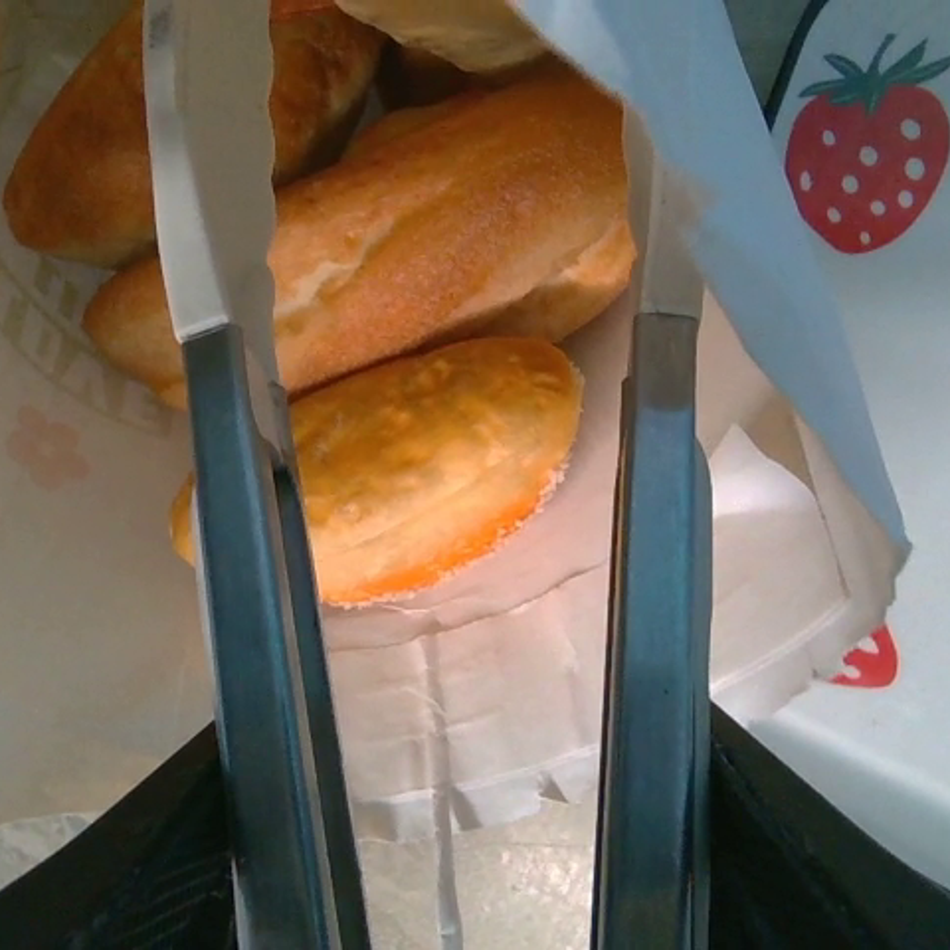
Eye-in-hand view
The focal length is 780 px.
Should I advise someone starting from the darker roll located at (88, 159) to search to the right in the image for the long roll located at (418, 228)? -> yes
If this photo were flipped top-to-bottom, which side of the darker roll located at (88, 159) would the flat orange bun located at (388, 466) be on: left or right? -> right
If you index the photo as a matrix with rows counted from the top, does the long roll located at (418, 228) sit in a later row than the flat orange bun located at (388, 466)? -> no
